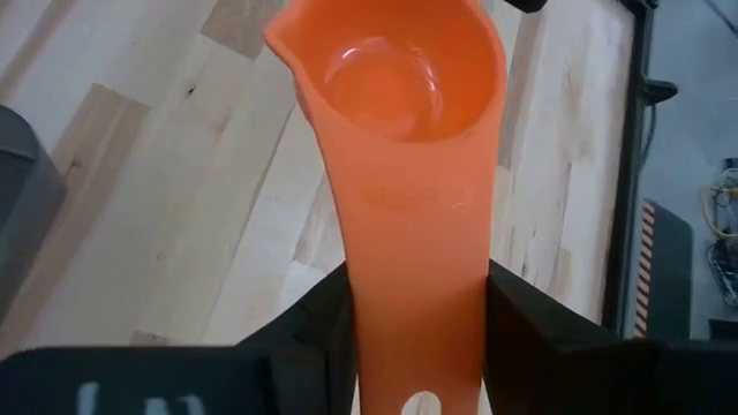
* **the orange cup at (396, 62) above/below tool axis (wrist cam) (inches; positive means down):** -2.3
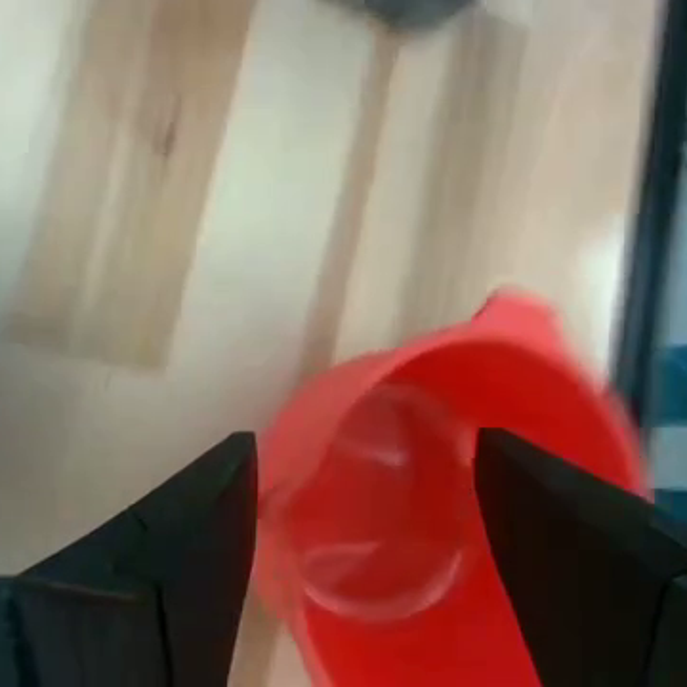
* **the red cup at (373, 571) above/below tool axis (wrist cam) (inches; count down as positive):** +2.2
